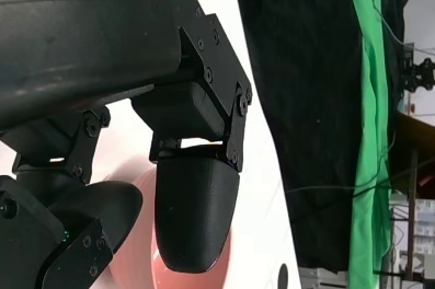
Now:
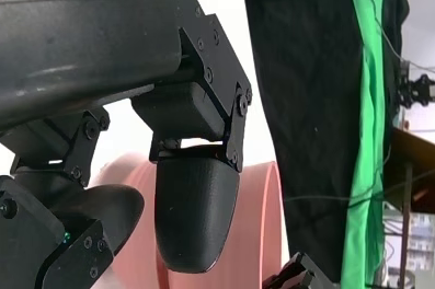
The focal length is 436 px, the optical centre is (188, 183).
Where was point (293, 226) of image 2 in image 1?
[298, 216]
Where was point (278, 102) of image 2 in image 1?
[279, 95]
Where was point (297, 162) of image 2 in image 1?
[300, 153]
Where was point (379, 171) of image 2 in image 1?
[384, 158]
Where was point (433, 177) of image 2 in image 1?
out of view
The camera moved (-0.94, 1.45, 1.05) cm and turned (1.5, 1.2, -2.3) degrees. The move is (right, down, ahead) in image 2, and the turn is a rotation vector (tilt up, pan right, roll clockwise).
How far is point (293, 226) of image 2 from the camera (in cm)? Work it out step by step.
Same point in image 1: (298, 216)
Lens distortion: small
Corrected for the turn = (298, 216) rotated by (-1.5, -1.2, 2.3) degrees = (287, 232)
Disparity in x = 287 - 293 = -6 px, too small to triangulate
Depth ≈ 102.2 cm
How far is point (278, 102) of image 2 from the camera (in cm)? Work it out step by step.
Same point in image 1: (279, 95)
Lens distortion: small
Corrected for the turn = (279, 95) rotated by (-1.5, -1.2, 2.3) degrees = (272, 111)
Disparity in y = 111 - 102 = 9 px, too small to triangulate
Depth ≈ 87.7 cm
